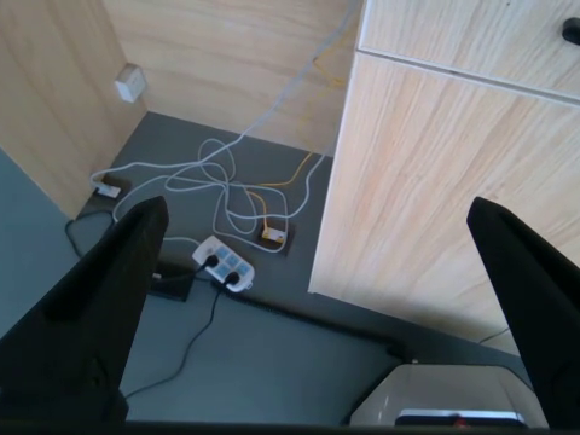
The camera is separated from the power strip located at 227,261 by 40 inches.
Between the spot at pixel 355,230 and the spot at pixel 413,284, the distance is 8 inches.
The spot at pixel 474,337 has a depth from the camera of 37 inches.
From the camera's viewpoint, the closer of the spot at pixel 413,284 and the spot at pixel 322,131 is the spot at pixel 413,284.
